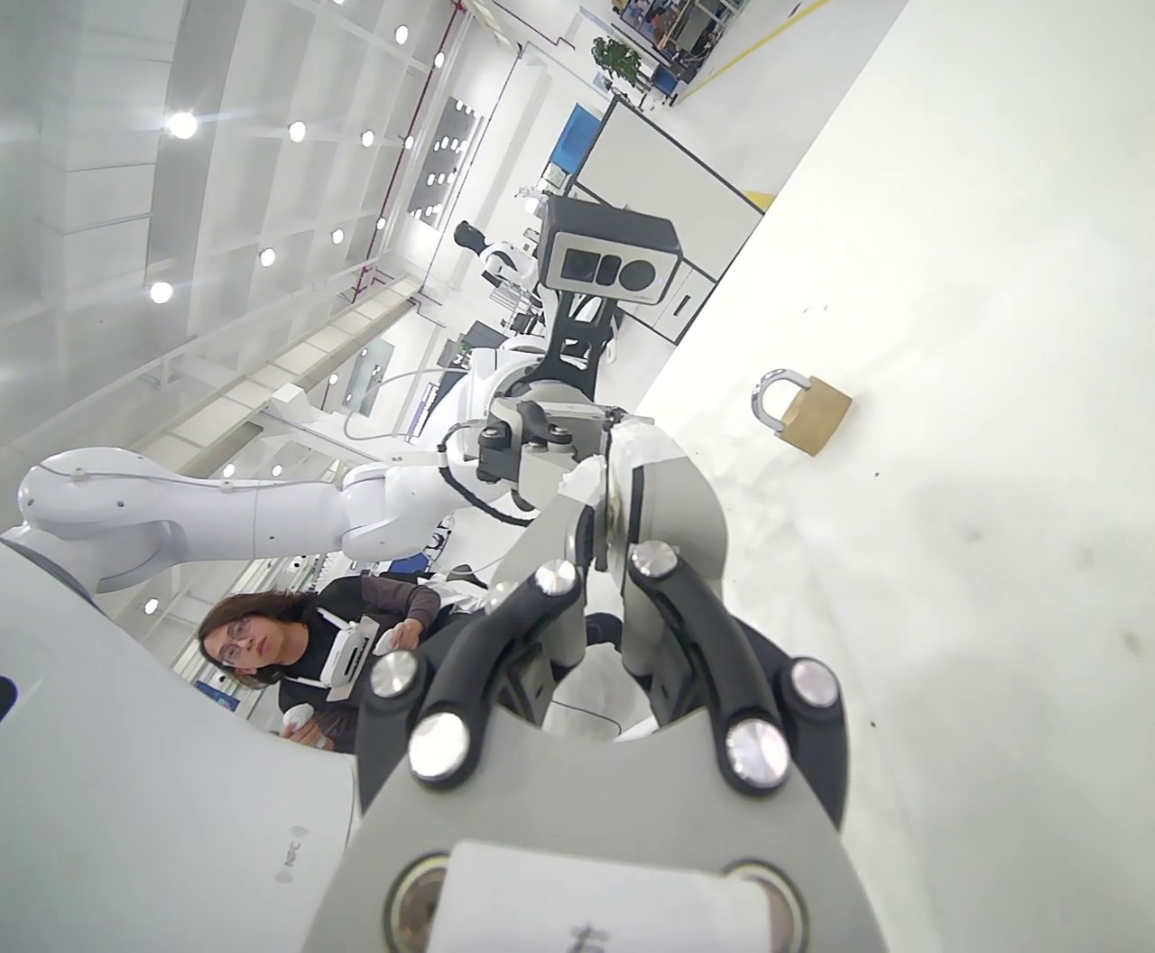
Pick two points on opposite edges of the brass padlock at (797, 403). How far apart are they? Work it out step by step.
Actual size ≈ 4.1 cm
Edge pixels: (779, 436), (813, 378)
Size in the image = √((813 - 779)² + (436 - 378)²) = 67 px
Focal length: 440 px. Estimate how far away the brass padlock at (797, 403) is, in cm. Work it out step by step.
Depth = focal length × actual size / size in the image = 440 × 4.1 / 67 = 26.9 cm
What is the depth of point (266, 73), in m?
2.942
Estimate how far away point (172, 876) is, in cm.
24.6
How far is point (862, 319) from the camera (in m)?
0.291
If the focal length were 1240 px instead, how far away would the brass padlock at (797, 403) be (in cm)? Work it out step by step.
Depth = focal length × actual size / size in the image = 1240 × 4.1 / 67 = 75.9 cm
